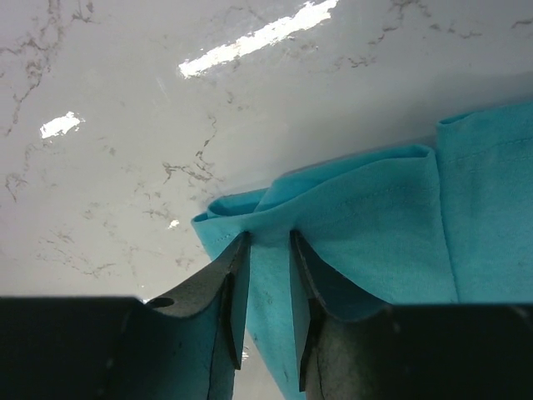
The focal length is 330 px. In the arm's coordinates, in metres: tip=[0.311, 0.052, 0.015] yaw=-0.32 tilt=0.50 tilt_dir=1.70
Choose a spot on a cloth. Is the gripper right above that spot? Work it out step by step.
Cloth: pixel (426, 225)
Going straight down, the gripper lands at: (268, 239)
Offset right in the image ≈ 0.065 m
Offset up in the image ≈ 0.016 m
Image right, in the arm's axes = (cos(yaw), sin(yaw)) = (cos(-0.32), sin(-0.32)) = (0.949, -0.315)
Image up, in the arm's axes = (-sin(yaw), cos(yaw)) = (0.315, 0.949)
Move = offset right * image right + offset up * image up = 0.065 * (0.949, -0.315) + 0.016 * (0.315, 0.949) = (0.067, -0.005) m
New position = tip + move = (0.311, 0.052) + (0.067, -0.005) = (0.378, 0.047) m
Distance to move = sqrt(0.067^2 + (-0.005)^2) = 0.067 m
Lined up (within 0.02 m)? 0.067 >= 0.02, so no
